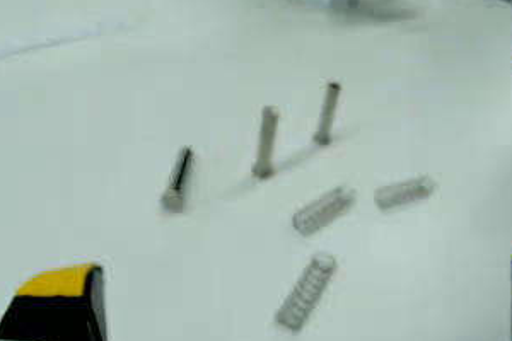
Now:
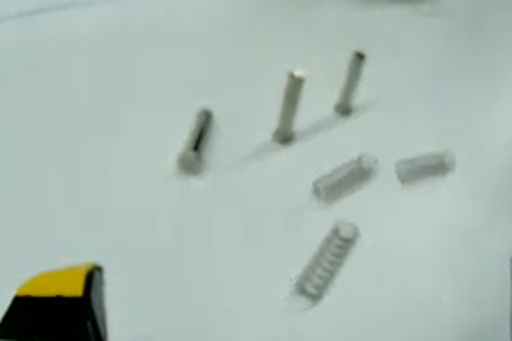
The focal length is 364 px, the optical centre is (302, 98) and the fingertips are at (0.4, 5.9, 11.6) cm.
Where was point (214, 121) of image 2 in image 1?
[194, 158]
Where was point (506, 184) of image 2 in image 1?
[489, 201]
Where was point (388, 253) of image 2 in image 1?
[369, 279]
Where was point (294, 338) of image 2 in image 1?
out of view
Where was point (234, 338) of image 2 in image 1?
out of view
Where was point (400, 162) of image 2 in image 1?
[379, 190]
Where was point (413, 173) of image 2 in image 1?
[393, 199]
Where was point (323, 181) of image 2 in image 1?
[302, 214]
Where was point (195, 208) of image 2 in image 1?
[177, 247]
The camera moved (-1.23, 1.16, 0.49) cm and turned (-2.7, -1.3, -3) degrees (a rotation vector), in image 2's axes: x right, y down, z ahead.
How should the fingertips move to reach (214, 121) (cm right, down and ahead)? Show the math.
Same point in image 1: (194, 158)
Lens distortion: too large to triangulate
Estimated depth ~ 27.7 cm
Right of the camera ~ -6.9 cm
Down from the camera ~ 1.7 cm
Offset = (right, down, depth) - fingertips = (-6.9, 1.7, 27.7) - (0.4, 5.9, 11.6) = (-7.3, -4.2, 16.1) cm
Between the fingers? no
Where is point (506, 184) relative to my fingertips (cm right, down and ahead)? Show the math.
Same point in image 1: (489, 201)
Lens distortion: too large to triangulate
Estimated depth ~ 27.8 cm
Right of the camera ~ 17.9 cm
Down from the camera ~ 7.6 cm
Offset = (right, down, depth) - fingertips = (17.9, 7.6, 27.8) - (0.4, 5.9, 11.6) = (17.5, 1.7, 16.2) cm
Between the fingers? no
